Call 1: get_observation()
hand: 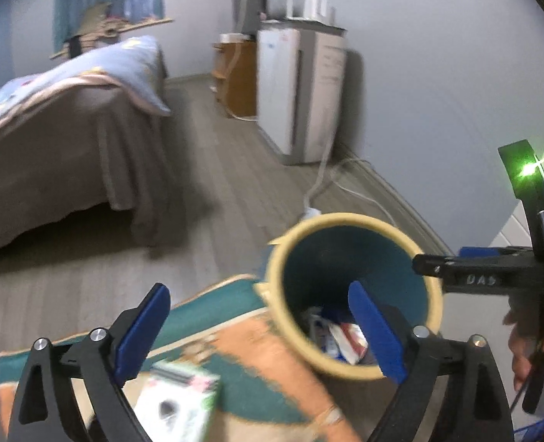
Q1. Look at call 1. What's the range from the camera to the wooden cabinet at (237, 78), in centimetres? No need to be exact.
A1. Roughly 121 cm

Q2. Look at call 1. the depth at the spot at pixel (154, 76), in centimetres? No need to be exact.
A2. Roughly 75 cm

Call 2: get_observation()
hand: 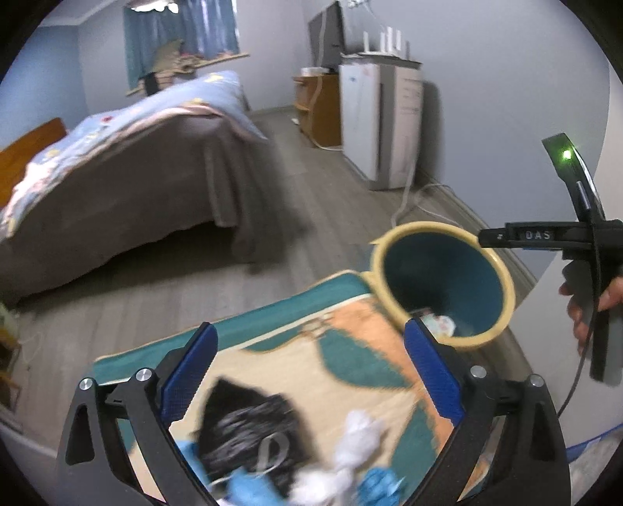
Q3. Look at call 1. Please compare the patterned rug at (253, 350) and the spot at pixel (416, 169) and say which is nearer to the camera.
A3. The patterned rug at (253, 350)

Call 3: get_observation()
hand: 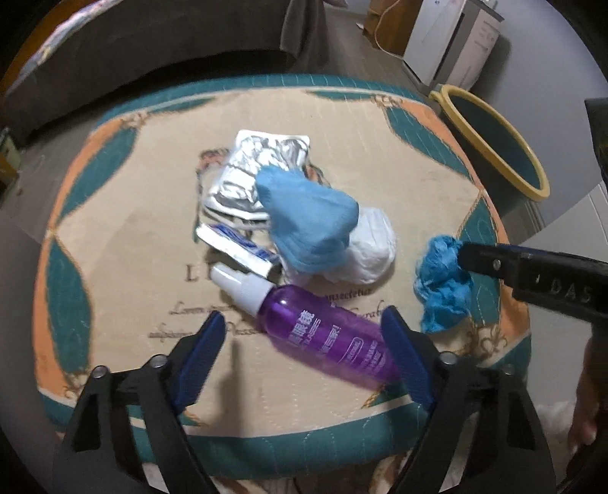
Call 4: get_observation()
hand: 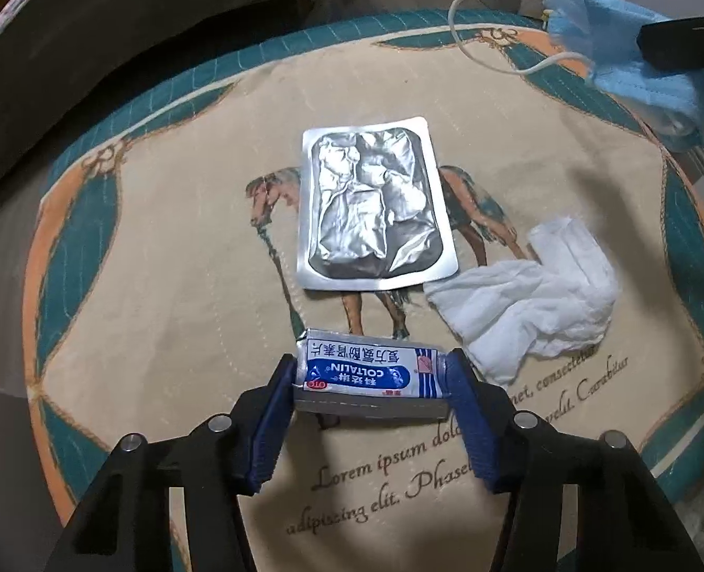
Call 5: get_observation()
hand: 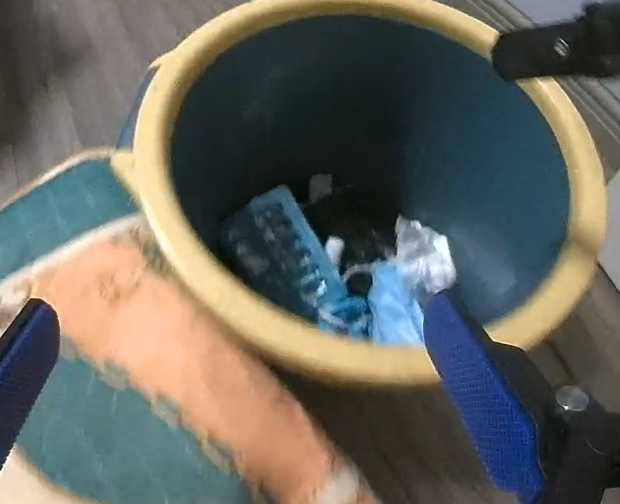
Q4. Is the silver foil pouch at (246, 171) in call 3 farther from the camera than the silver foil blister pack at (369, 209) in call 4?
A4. Yes

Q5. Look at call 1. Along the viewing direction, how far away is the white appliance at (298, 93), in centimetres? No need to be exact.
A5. Roughly 78 cm

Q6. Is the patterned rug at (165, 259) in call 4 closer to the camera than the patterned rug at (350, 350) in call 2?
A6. Yes

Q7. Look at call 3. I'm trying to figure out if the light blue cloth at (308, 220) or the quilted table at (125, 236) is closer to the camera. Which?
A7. The light blue cloth

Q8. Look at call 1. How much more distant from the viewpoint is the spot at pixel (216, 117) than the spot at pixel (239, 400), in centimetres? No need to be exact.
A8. Roughly 120 cm

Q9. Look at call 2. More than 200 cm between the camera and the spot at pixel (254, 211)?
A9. No

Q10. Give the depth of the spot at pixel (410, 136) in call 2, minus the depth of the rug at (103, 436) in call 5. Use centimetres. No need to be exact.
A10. 69 cm

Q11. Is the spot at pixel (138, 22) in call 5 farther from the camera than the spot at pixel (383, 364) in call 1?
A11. Yes

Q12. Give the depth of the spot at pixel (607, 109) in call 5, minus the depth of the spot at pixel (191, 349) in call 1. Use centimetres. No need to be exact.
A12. 33 cm

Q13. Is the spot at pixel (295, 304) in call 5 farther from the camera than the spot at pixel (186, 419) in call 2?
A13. Yes

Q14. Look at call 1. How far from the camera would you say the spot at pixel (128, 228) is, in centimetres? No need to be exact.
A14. Roughly 68 cm

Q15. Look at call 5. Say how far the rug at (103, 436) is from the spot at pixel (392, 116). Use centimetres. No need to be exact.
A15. Roughly 31 cm

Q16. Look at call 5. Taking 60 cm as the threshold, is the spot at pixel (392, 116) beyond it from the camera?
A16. No

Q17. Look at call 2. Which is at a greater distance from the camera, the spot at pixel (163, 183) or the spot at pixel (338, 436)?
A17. The spot at pixel (163, 183)

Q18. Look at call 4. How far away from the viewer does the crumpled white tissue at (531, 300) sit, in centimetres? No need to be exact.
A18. Roughly 12 cm

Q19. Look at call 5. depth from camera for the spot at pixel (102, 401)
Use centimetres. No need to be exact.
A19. Roughly 19 cm

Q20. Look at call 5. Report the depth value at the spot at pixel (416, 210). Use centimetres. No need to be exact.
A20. Roughly 44 cm

